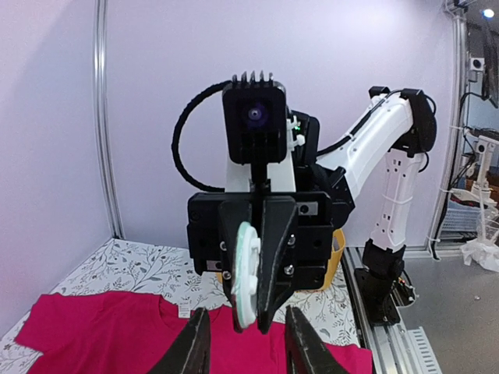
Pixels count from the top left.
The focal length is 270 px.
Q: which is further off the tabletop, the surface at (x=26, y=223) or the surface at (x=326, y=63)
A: The surface at (x=326, y=63)
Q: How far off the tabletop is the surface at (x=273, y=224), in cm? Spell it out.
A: Thirty-four centimetres
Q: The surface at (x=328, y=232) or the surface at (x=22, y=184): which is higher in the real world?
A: The surface at (x=328, y=232)
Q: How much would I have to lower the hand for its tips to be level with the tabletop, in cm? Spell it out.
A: Thirty-three centimetres
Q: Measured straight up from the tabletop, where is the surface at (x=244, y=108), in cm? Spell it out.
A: Forty centimetres
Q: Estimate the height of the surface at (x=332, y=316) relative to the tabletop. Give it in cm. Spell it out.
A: Zero centimetres
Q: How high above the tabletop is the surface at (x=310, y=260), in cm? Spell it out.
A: Thirty centimetres
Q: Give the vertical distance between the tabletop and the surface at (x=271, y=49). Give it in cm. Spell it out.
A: Fifty-four centimetres
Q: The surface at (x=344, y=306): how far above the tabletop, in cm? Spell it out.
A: Zero centimetres
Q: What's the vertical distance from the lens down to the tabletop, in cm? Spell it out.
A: Forty-one centimetres
